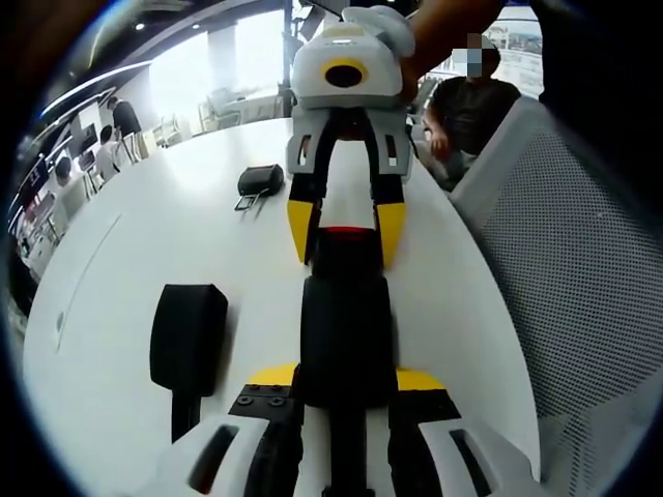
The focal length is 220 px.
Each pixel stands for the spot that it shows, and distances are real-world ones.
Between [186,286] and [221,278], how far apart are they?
0.04 m

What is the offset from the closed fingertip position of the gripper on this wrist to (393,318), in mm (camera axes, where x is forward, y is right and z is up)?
(32, 31, 21)

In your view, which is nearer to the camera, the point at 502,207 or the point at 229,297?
the point at 229,297

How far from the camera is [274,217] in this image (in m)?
0.21

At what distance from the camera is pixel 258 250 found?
0.19 metres

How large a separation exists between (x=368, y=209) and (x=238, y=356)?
0.18 metres

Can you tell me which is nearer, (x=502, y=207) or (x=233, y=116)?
(x=502, y=207)

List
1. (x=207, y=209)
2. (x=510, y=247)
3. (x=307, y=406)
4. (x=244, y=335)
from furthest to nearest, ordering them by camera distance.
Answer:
(x=207, y=209) > (x=510, y=247) > (x=244, y=335) > (x=307, y=406)

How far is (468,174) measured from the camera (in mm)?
234

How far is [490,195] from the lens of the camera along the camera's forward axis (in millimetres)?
212

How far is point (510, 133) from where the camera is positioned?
0.17 meters

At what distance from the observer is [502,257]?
19.4cm

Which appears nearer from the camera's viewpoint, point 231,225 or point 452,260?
point 452,260

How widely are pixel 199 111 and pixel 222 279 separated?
445.3 cm

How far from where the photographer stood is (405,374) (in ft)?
0.30

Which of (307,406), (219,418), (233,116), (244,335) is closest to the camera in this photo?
(219,418)

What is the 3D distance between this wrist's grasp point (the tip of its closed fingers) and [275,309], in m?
0.07

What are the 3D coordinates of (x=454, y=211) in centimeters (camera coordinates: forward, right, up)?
(23.7, 13.5, 6.4)

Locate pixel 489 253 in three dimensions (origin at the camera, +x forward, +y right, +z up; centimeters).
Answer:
(21.3, 16.8, 1.3)

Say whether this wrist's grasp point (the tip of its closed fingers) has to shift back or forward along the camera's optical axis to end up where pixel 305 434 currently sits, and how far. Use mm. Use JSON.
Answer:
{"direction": "back", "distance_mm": 20}

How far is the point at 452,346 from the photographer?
133mm

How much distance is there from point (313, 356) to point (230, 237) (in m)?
0.15

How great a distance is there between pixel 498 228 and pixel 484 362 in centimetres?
15.6

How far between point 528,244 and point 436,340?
143 mm

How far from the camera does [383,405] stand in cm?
10.7

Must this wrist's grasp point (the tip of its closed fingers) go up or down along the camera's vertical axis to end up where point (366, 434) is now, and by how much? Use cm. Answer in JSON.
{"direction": "down", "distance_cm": 3.7}

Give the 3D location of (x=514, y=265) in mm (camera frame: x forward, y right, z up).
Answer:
(177, 177, -2)
